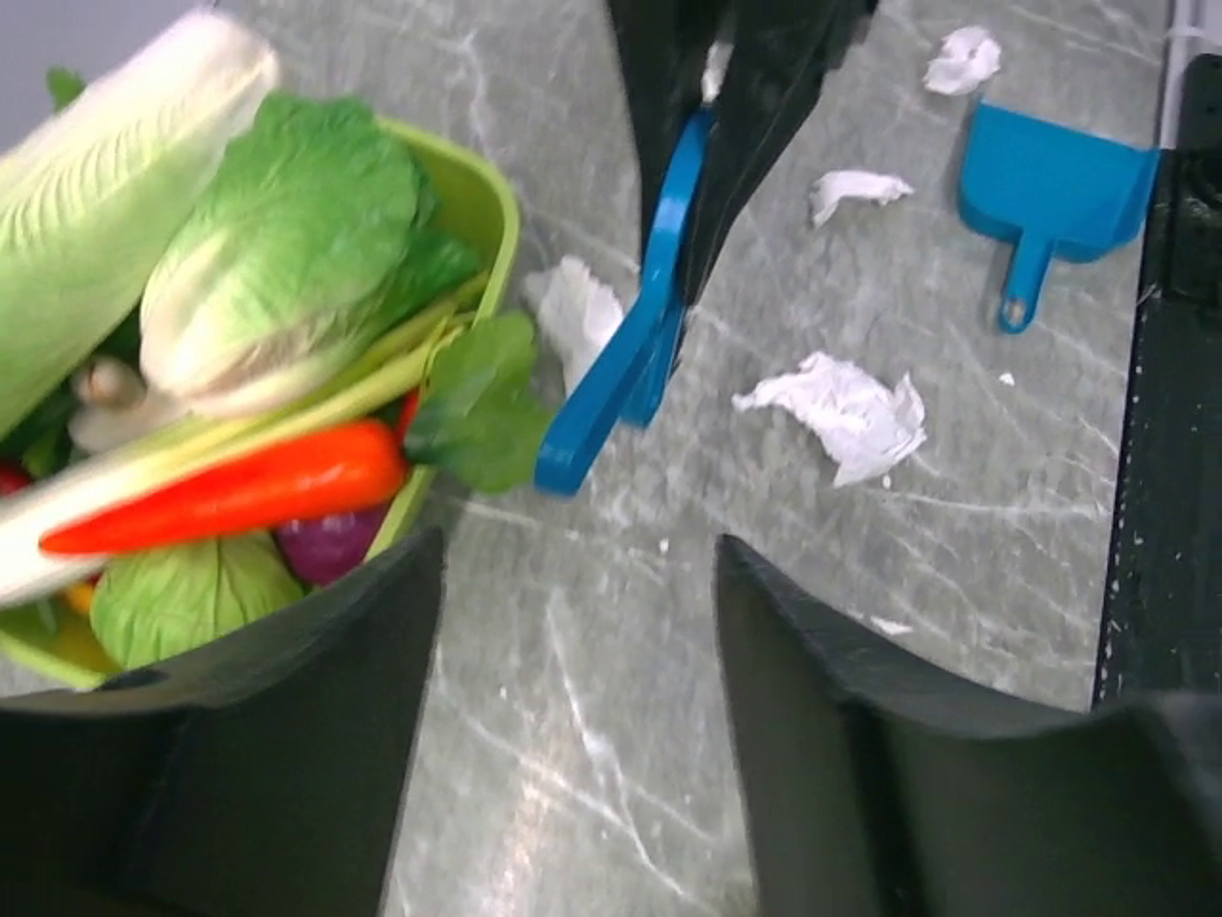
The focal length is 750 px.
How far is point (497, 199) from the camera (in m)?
0.44
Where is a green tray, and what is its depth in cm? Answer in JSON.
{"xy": [48, 639], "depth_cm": 39.6}
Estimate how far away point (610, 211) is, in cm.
52.5
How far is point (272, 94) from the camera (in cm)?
38.2
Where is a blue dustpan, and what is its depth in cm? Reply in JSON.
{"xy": [1051, 190], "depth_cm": 50.6}
